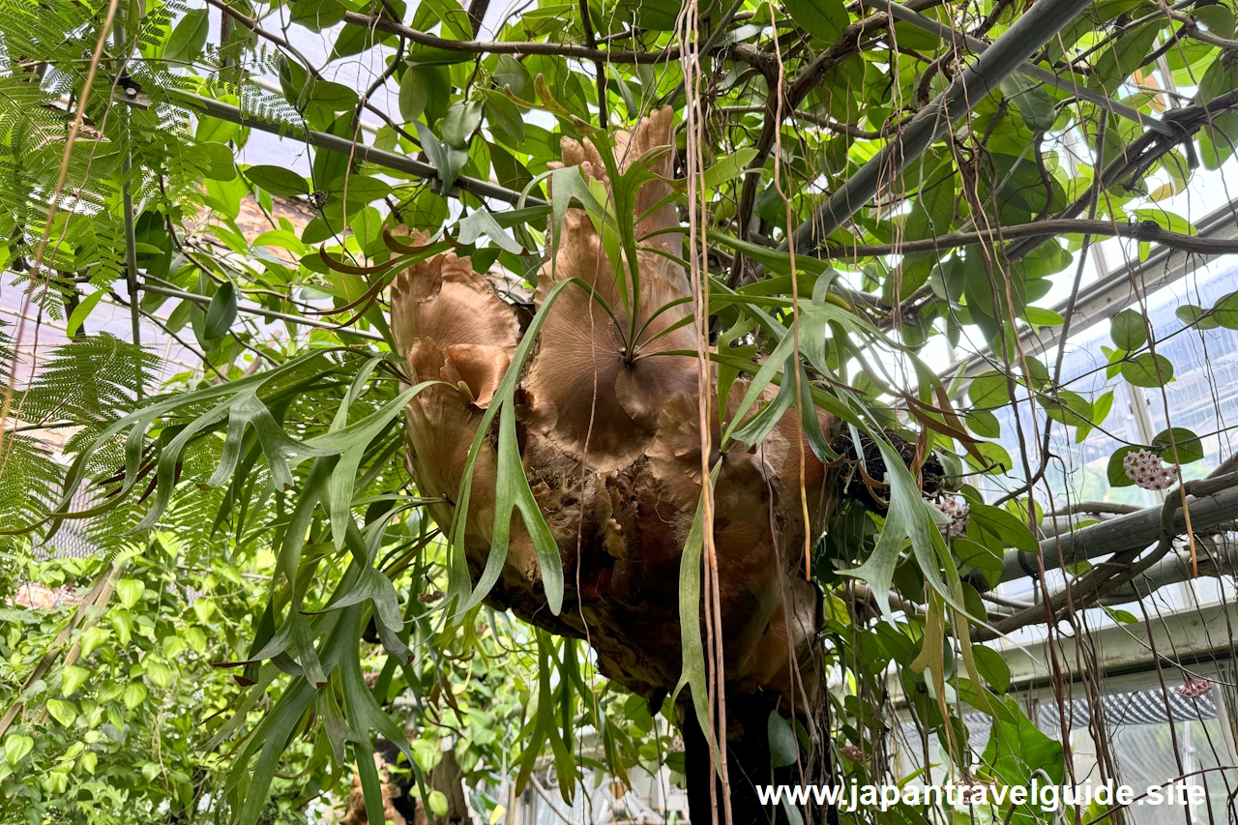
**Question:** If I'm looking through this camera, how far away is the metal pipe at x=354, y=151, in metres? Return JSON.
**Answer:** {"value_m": 2.17}

